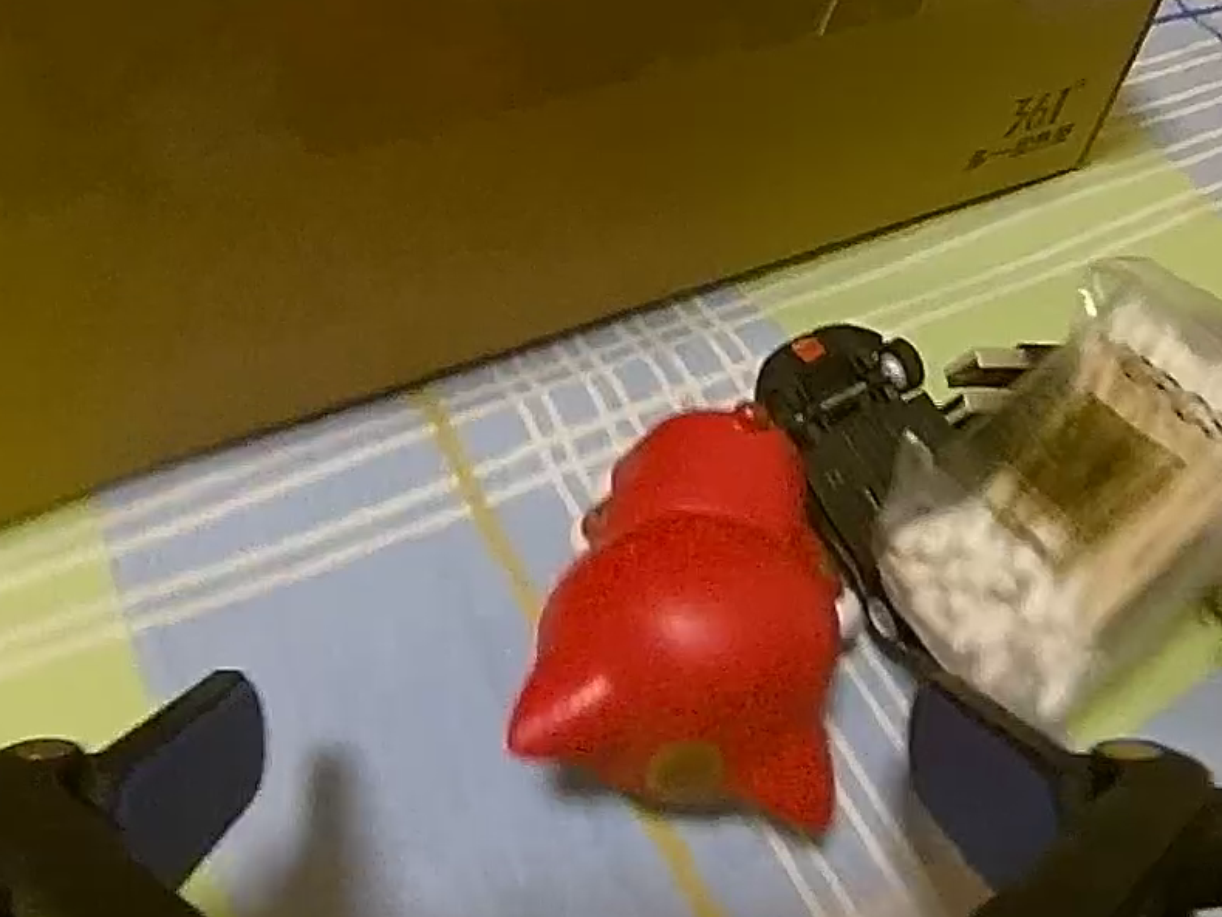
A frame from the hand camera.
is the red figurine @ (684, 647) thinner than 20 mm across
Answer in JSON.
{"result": false}
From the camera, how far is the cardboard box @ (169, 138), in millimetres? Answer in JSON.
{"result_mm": 154}
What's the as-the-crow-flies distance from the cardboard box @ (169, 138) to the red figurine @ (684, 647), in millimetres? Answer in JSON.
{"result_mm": 103}
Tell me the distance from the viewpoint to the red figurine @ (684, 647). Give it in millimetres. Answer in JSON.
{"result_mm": 160}
